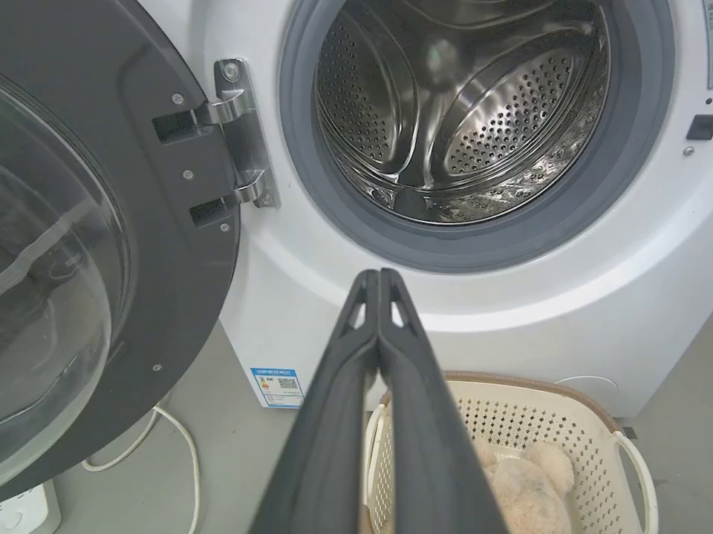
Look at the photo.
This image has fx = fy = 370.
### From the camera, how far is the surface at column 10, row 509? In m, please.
0.541 m

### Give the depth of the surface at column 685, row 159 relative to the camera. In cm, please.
29.7 cm

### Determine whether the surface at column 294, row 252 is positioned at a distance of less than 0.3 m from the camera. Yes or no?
No

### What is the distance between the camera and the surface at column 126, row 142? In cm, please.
26.6 cm

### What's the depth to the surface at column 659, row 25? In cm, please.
23.9 cm

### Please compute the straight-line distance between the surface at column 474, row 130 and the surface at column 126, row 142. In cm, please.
59.0 cm

